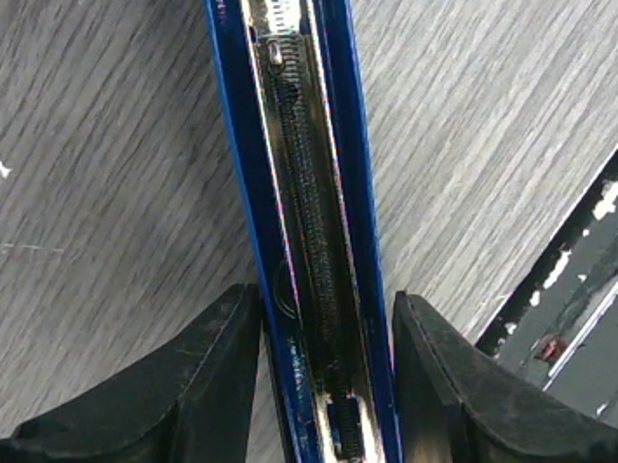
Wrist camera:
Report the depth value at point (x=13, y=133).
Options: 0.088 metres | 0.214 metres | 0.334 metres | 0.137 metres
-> 0.137 metres
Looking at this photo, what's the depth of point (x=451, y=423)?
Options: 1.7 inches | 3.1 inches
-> 3.1 inches
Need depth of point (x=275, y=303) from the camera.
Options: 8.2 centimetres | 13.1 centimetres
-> 13.1 centimetres
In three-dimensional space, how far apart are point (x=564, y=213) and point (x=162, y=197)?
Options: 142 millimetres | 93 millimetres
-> 93 millimetres
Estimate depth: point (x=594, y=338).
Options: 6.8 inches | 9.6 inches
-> 6.8 inches
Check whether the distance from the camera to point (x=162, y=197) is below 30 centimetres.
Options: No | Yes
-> Yes
